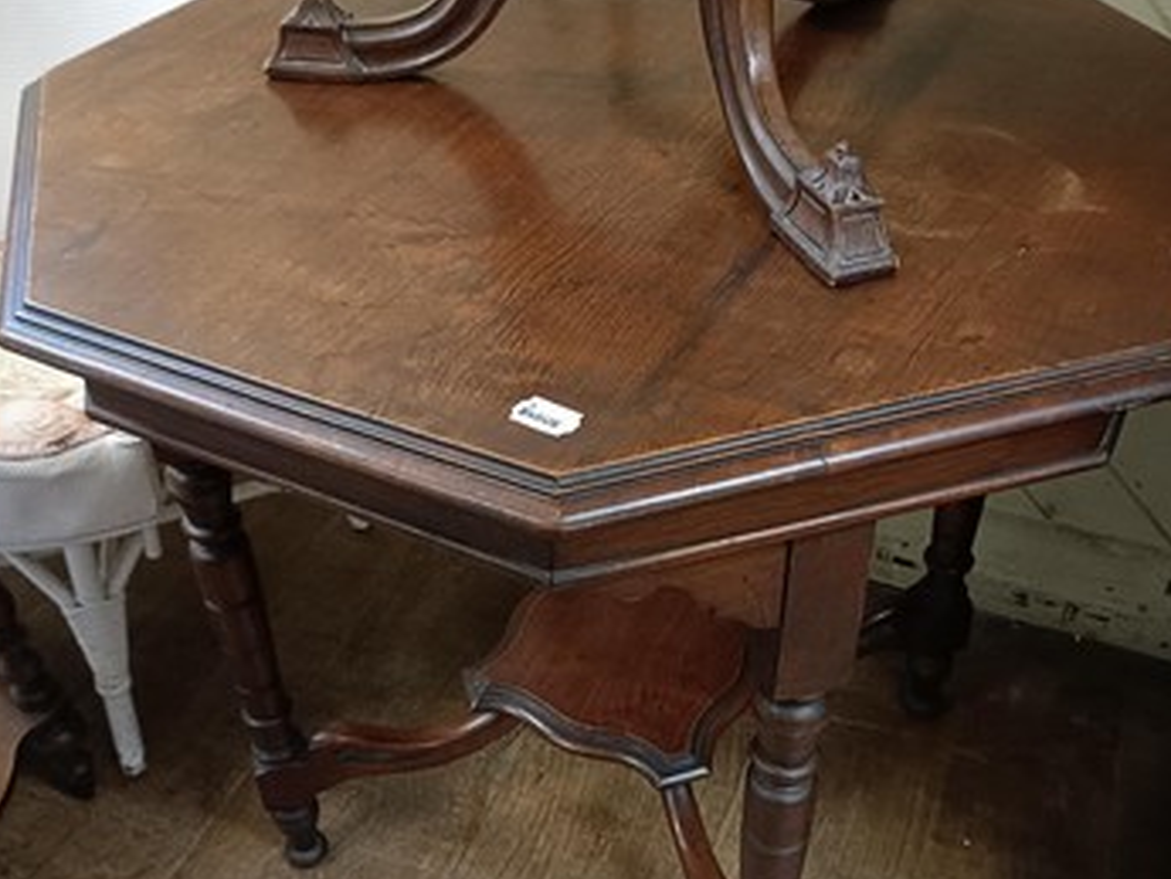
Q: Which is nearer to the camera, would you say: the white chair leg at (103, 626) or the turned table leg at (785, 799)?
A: The turned table leg
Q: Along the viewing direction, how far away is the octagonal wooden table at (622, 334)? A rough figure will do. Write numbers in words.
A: One hundred thirty-six centimetres
